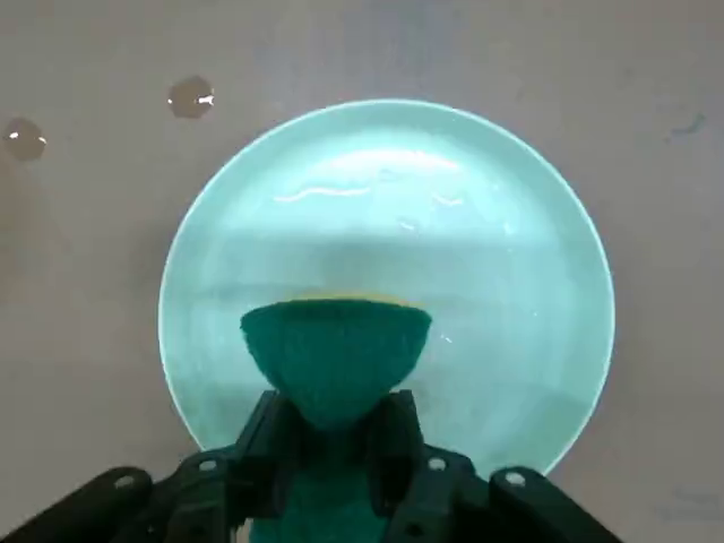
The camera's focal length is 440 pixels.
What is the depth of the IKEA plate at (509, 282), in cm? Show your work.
Actual span ≈ 17.6 cm
Edges: (166, 260), (612, 303)
Apparent span = √((612 - 166)² + (303 - 260)²) = 448 px
Depth = focal length · actual span / apparent span = 440 · 17.6 / 448 = 17.3 cm
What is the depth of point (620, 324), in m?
0.193
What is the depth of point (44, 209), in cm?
18.7
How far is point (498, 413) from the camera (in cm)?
19.5
